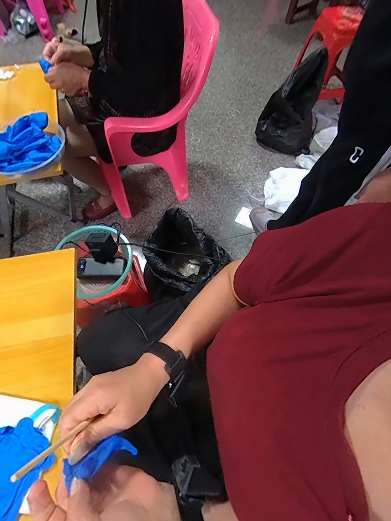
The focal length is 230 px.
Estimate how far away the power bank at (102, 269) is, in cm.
76.6
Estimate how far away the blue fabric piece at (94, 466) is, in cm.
25.6
